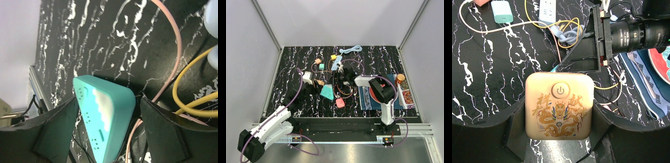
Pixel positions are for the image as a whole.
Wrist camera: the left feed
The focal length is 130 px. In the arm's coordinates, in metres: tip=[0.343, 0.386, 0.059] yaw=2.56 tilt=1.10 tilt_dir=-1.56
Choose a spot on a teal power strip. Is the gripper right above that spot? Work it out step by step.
Teal power strip: at (105, 112)
Where the gripper would land: (108, 100)
Error right in the picture: about -0.008 m
Error up in the picture: about -0.015 m
Picture right, in the arm's axes = (cos(yaw), sin(yaw)) = (cos(2.56), sin(2.56)) = (-0.836, 0.549)
Picture up, in the arm's axes = (-sin(yaw), cos(yaw)) = (-0.549, -0.836)
Move = error right * picture right + error up * picture up = -0.008 * (-0.836, 0.549) + (-0.015) * (-0.549, -0.836) = (0.015, 0.008) m
New position = tip + move = (0.343, 0.386) + (0.015, 0.008) = (0.358, 0.394) m
Length of the move = sqrt(0.015^2 + 0.008^2) = 0.017 m
Lined up (within 0.02 m)? 0.017 < 0.02, so yes
